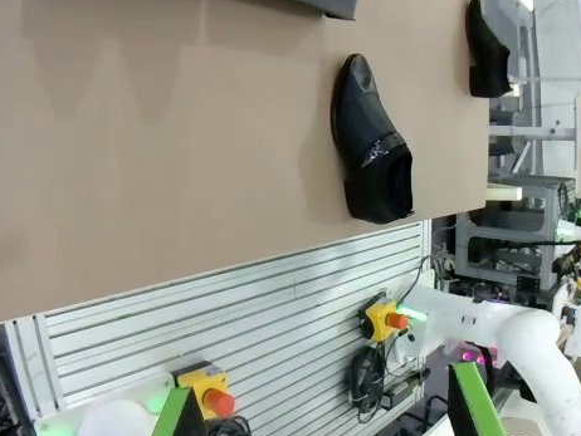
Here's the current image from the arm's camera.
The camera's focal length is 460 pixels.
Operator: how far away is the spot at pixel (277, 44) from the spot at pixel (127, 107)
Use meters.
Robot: Approximately 0.242 m.
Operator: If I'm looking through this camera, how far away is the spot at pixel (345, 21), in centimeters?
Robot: Depth: 70.6 cm.
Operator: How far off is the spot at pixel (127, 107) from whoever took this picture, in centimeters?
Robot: 47.5 cm from the camera.
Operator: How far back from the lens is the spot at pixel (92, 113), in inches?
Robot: I'd say 17.5 in.
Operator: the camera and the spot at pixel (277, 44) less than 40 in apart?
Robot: yes
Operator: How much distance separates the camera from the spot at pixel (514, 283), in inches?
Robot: It's 104.1 in away.
